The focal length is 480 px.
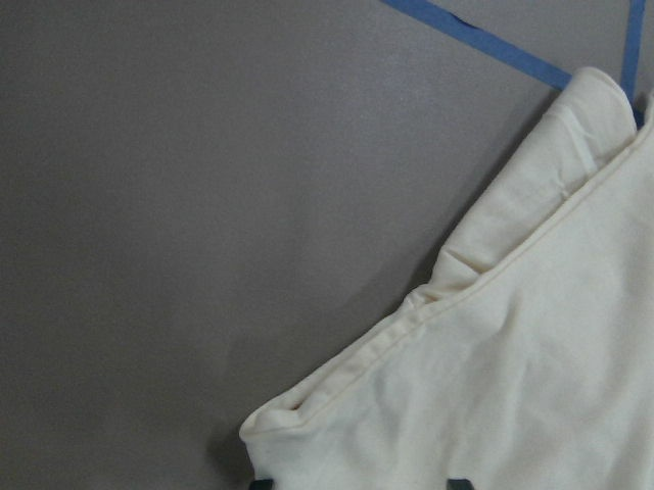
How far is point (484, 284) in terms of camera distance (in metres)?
0.18

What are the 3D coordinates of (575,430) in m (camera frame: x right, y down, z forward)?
(0.102, 0.075, 0.195)

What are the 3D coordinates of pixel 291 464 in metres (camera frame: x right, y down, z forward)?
(-0.012, 0.071, 0.156)

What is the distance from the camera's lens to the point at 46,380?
142 mm

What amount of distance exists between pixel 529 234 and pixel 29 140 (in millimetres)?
181

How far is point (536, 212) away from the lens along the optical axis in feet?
0.63

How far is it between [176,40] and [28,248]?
0.08 m

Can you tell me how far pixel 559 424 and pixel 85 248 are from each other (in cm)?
19.0

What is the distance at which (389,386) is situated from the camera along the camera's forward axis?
169 mm

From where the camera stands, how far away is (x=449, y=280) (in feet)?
0.60

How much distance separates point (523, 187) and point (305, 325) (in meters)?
0.10

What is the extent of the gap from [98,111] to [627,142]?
8.33 inches

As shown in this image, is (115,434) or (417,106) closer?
(115,434)

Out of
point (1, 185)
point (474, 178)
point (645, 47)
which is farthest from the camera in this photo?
point (645, 47)

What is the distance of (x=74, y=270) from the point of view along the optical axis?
0.15m

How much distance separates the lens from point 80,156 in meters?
0.15

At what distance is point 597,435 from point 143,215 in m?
0.20

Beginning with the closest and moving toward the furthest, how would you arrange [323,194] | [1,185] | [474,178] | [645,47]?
[1,185] → [323,194] → [474,178] → [645,47]

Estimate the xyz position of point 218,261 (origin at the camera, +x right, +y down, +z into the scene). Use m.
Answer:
(-0.037, 0.005, 0.161)

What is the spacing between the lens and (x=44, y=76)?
148 mm

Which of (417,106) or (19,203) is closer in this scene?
(19,203)

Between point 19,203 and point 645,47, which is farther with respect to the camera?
point 645,47

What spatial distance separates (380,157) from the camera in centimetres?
18.4
